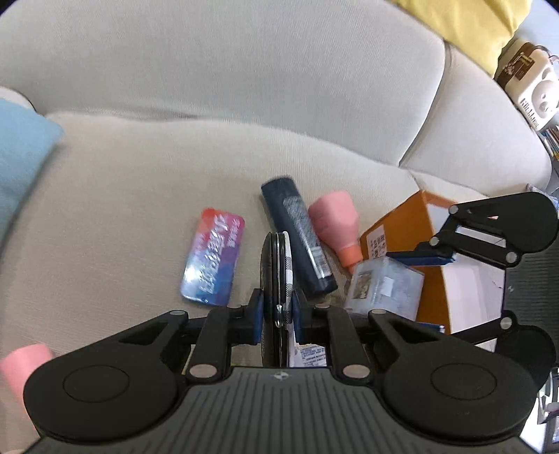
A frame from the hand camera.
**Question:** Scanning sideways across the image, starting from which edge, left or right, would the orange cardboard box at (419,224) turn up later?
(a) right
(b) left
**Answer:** b

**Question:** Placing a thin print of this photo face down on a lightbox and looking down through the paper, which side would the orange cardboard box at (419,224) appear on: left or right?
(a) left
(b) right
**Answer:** a

